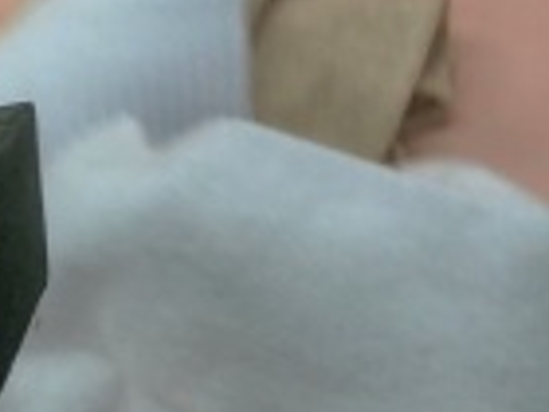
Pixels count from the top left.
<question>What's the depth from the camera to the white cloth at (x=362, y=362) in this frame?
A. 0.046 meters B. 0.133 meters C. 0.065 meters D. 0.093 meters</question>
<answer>B</answer>
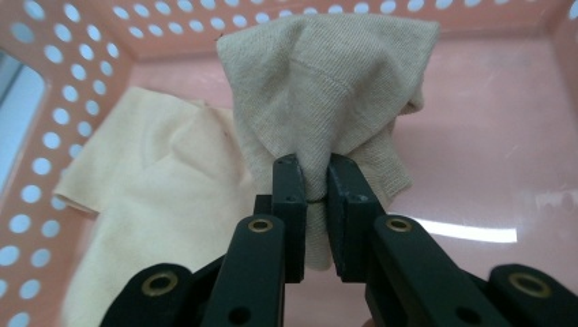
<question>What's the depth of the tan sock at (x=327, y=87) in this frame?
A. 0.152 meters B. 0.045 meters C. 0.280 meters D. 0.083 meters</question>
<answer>D</answer>
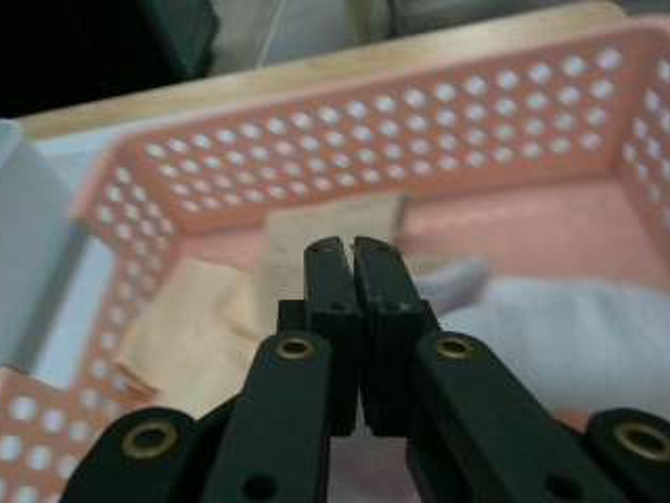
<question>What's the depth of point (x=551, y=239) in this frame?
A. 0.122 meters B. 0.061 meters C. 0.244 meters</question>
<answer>C</answer>
